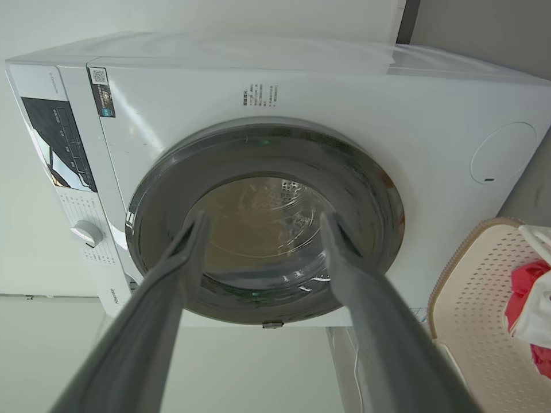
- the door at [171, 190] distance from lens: 42.3 centimeters.
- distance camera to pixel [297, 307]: 64.9 centimeters.
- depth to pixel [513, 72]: 50.5 centimeters.
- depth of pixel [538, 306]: 41.3 centimeters.
